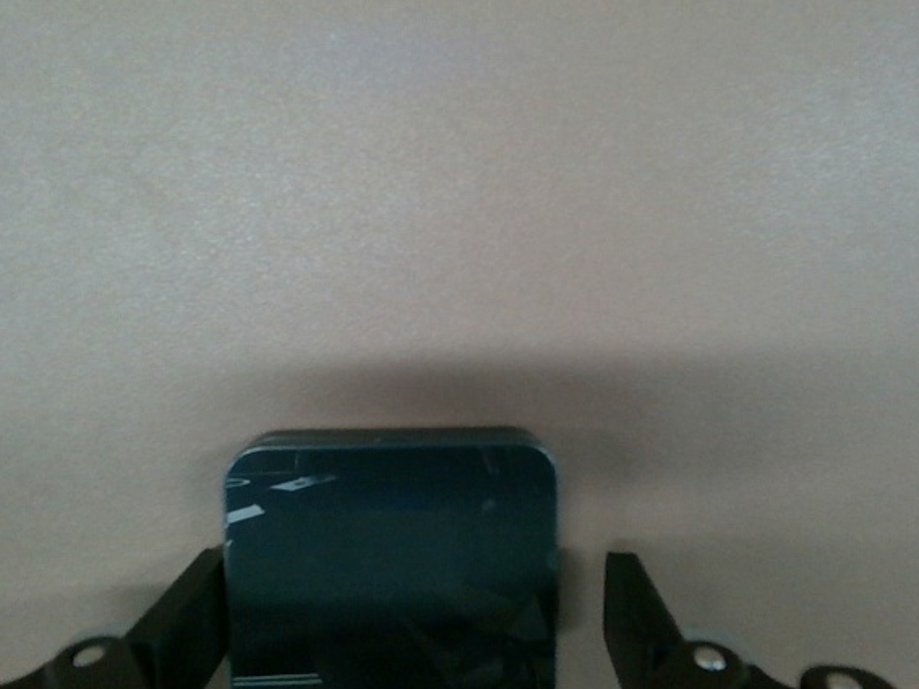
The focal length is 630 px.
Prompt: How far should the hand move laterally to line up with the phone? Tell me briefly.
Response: I'd say 0.2 inches to the left.

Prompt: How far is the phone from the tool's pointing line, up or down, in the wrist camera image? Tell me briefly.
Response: Should be 0.7 inches up.

